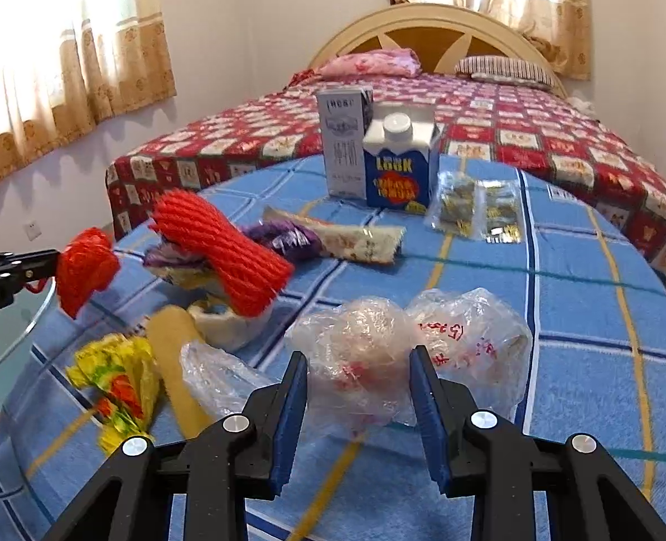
The distance between the lens and the spot at column 554, row 209 is 0.314 metres.
Ranking the spot at column 334, row 40 and the spot at column 448, row 32 by depth, the farther comes out as the spot at column 334, row 40.
The depth at the spot at column 263, row 174 is 0.478 metres.
The z-distance from the camera to the spot at column 102, row 176 is 1.666 metres.
The z-distance from the camera to the spot at column 162, row 221 is 0.224 metres.
The camera's distance to the spot at column 143, row 521 comes out to 0.045 metres.
Between the spot at column 162, row 221 and the spot at column 448, row 32, the distance is 2.471 metres.
